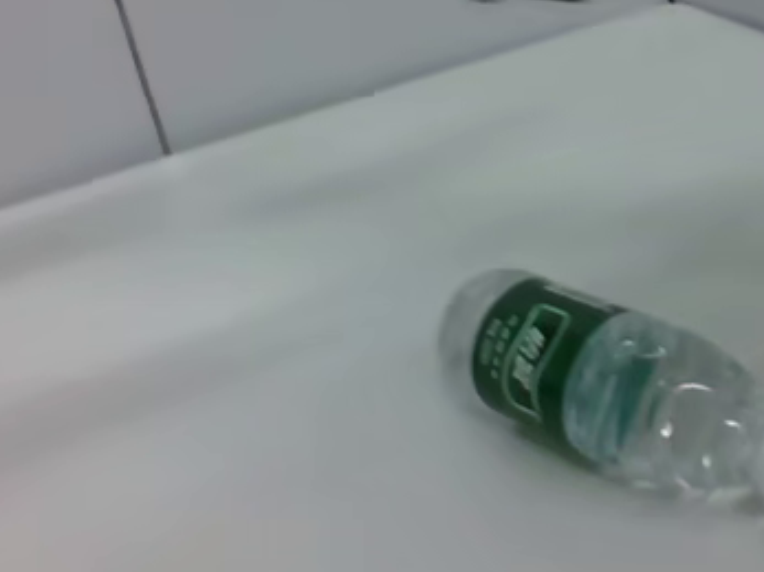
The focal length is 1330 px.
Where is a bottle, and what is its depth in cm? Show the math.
Pixel: (637, 403)
Edge pixels: (608, 477), (673, 326)
Size in pixels = √((673 - 608)² + (477 - 326)²) = 164 px
Physical size ≈ 6.3 cm
Distance from the camera = focal length × physical size / size in pixels = 1330 × 6.3 / 164 = 51.1 cm
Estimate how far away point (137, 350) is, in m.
0.68
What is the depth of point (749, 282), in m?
0.64
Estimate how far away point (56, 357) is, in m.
0.69
